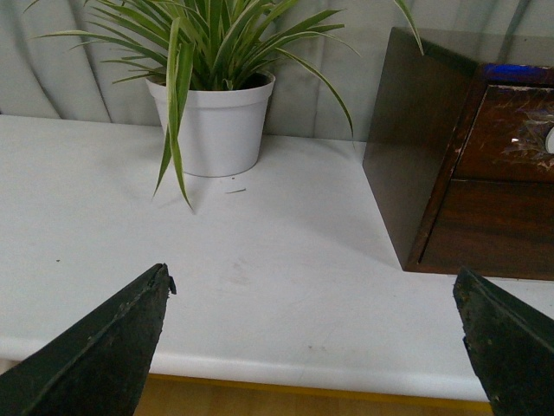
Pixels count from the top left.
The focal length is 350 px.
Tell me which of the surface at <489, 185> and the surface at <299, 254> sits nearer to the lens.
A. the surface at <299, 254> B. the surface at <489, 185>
B
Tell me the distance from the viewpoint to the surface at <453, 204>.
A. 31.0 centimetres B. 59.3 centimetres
A
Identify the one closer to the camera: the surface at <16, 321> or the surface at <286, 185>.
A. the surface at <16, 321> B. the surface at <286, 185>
A
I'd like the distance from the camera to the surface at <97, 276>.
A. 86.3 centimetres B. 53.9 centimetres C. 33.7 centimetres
C
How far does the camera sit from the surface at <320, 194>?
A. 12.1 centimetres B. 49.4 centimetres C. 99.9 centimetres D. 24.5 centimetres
B
